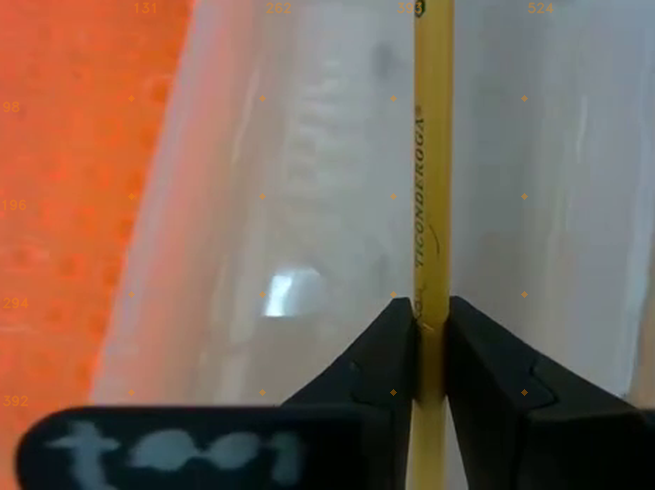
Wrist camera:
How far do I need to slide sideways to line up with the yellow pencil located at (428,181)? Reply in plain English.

Probably 0.003 m left.

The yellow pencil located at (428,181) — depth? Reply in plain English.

I'd estimate 0.089 m.

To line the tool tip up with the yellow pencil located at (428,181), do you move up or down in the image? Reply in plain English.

Go up to aim at the yellow pencil located at (428,181).

